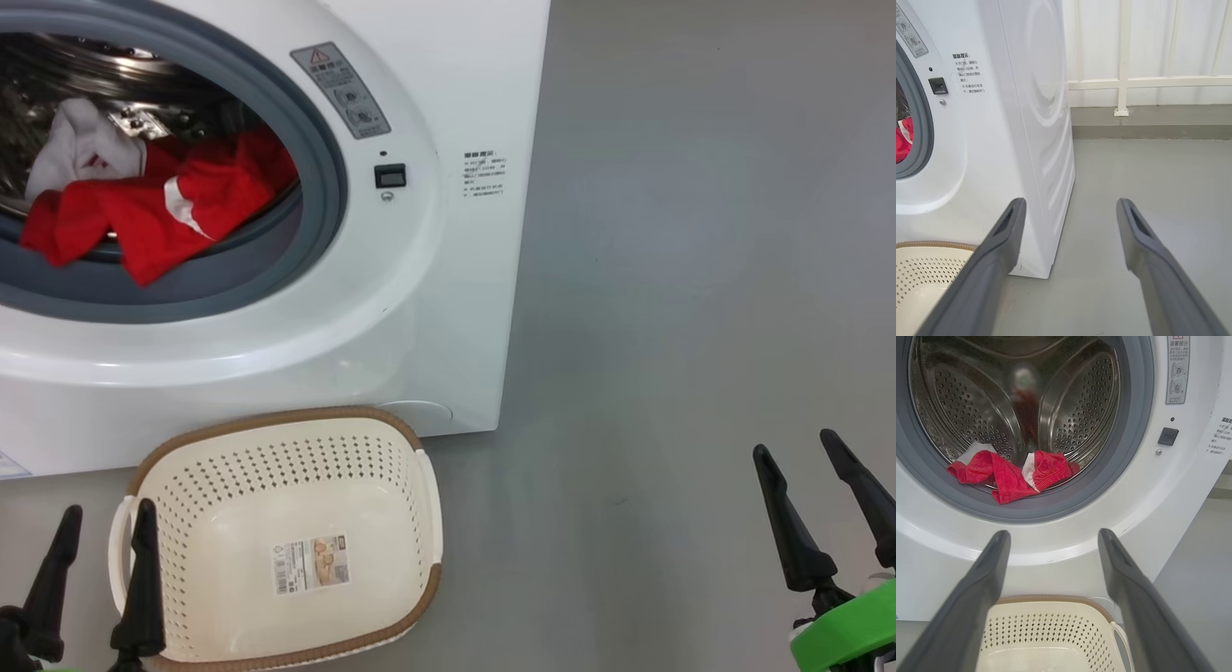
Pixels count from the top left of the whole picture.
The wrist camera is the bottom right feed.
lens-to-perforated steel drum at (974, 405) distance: 60 cm
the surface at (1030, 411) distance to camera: 62 cm
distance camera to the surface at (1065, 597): 45 cm
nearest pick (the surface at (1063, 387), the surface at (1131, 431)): the surface at (1131, 431)
